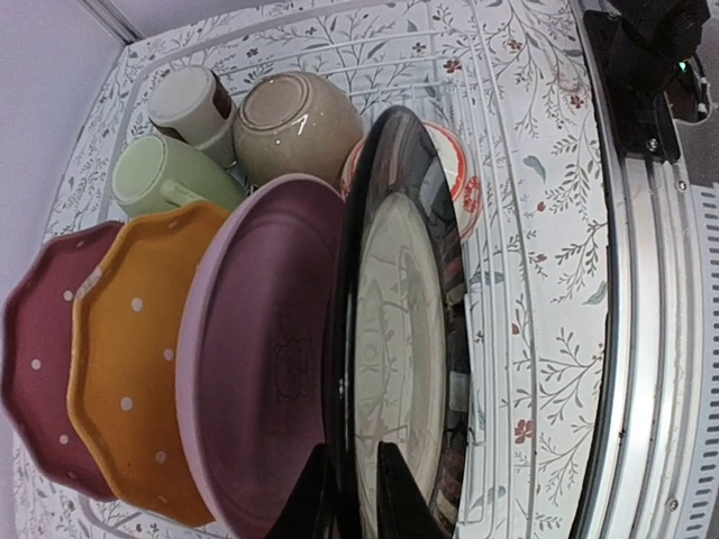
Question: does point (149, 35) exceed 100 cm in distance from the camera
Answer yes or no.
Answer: no

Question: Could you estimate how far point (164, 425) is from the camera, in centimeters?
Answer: 18.5 cm

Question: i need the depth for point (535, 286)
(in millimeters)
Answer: 275 mm

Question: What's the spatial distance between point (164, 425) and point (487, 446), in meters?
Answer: 0.222 m

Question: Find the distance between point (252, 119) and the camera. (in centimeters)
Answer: 27.4 cm

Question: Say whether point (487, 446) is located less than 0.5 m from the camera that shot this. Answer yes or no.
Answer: yes

